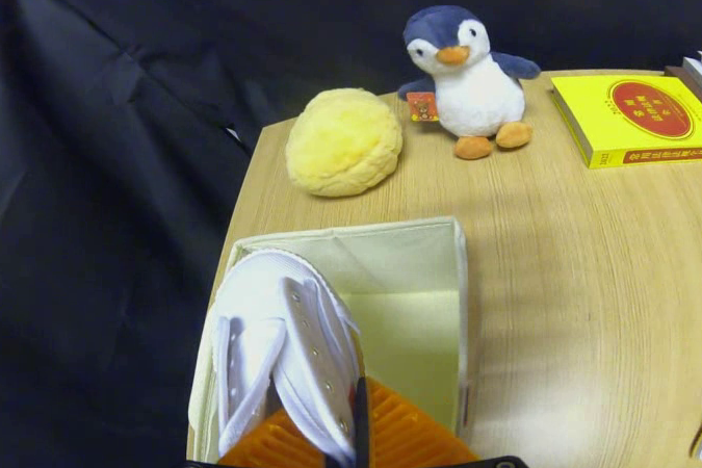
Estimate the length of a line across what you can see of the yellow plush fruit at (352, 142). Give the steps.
Physical size ≈ 14.3 cm
Endpoints: (287, 142), (401, 142)
Size in the image = 401 − 287 = 114 px
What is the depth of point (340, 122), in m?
0.381
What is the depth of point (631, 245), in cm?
27.8
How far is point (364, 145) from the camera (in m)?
0.382
